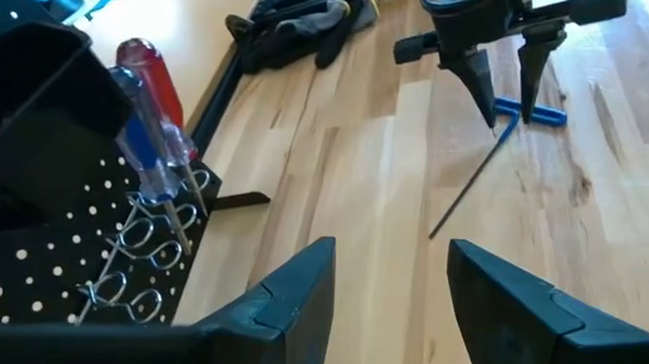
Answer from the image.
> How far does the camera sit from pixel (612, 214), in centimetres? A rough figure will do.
Measured from the camera, pixel (612, 214) is 28 cm away.
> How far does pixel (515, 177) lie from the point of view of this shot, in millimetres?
Pixel (515, 177) is at a depth of 333 mm.
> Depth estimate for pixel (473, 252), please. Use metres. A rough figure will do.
The distance between the lens and pixel (473, 252) is 0.09 m.
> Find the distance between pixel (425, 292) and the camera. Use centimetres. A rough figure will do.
Looking through the camera, pixel (425, 292) is about 30 cm away.
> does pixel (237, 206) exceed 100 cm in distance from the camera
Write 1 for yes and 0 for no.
0
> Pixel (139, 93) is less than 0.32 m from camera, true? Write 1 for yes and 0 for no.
1
